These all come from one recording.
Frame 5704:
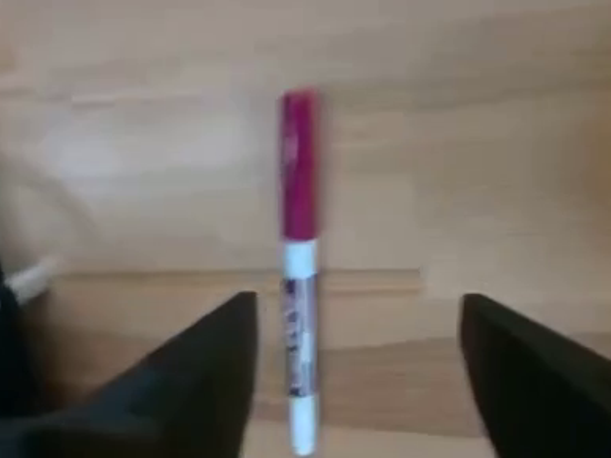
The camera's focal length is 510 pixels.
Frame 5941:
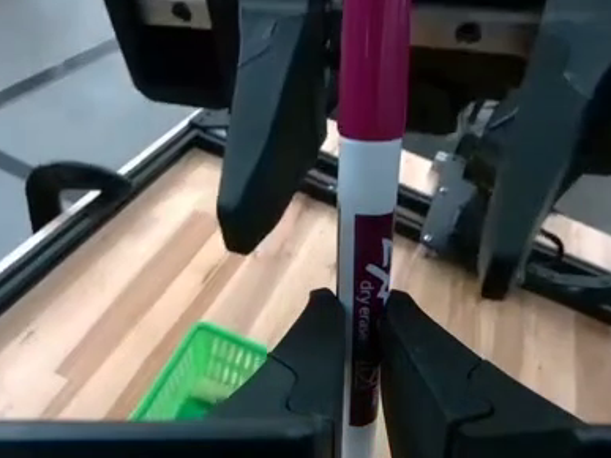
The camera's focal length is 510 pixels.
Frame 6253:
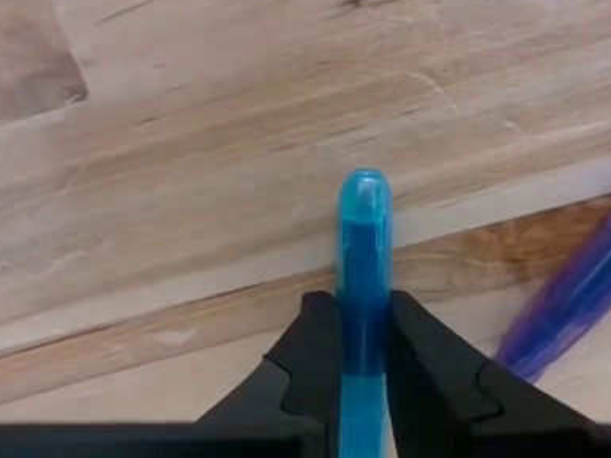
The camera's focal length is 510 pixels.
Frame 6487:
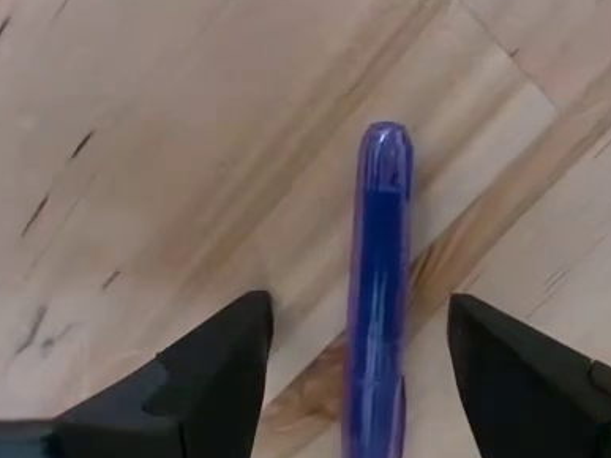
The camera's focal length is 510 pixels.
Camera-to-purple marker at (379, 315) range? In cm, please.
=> 8.9 centimetres.
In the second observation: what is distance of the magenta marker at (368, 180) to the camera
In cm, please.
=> 8.5 centimetres.
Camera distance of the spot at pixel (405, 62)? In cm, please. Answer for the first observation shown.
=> 15.0 centimetres.
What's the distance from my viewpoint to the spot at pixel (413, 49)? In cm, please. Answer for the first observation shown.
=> 14.8 centimetres.
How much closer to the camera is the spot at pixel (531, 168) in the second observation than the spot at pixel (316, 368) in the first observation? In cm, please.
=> 11.2 centimetres.
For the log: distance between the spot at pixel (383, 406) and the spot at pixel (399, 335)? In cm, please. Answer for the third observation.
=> 2.2 centimetres.
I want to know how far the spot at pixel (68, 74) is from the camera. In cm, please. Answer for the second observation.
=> 230.4 centimetres.
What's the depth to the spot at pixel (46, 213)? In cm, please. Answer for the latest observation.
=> 8.6 centimetres.
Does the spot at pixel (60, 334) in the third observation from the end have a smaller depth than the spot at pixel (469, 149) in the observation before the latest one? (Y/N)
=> N.
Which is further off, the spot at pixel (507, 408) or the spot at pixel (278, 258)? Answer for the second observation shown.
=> The spot at pixel (278, 258).
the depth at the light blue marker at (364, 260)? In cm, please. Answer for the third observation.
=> 8.4 centimetres.
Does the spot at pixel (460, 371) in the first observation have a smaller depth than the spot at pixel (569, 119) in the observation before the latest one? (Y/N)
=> N.
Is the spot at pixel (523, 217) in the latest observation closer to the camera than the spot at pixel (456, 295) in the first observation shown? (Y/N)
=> Y.
